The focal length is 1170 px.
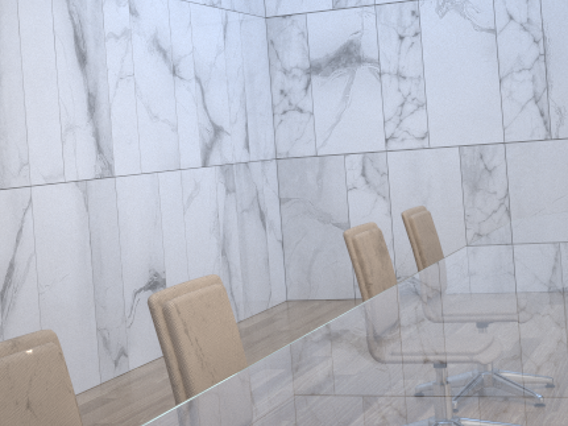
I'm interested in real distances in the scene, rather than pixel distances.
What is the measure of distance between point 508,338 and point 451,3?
6.94m

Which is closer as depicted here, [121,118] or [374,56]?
[121,118]

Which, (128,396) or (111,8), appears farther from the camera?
(111,8)

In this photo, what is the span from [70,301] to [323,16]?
4162 mm

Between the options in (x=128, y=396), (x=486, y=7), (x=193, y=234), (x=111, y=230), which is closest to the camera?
(x=128, y=396)

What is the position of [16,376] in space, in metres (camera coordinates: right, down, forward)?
(-0.58, 0.35, 2.54)

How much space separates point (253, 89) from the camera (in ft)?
32.4

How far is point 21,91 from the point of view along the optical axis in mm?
6499

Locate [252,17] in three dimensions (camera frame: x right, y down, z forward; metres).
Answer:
(-0.27, -1.67, 9.92)

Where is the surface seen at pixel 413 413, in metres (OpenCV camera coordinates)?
(0.25, 0.39, 2.34)

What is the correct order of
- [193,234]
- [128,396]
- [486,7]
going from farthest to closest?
[486,7] > [193,234] > [128,396]

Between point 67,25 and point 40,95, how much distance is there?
0.57 metres

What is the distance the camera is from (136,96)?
7.82 m

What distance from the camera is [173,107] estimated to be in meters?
8.36

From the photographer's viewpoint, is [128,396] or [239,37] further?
[239,37]

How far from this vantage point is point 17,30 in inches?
255

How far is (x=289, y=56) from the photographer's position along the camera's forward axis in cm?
1018

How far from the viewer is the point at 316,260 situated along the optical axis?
403 inches

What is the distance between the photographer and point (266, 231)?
10.00 m

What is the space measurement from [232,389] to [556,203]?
7221mm

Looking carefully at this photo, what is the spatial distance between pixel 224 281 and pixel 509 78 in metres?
2.86

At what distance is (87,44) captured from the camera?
7223 mm

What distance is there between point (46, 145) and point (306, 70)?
385 centimetres
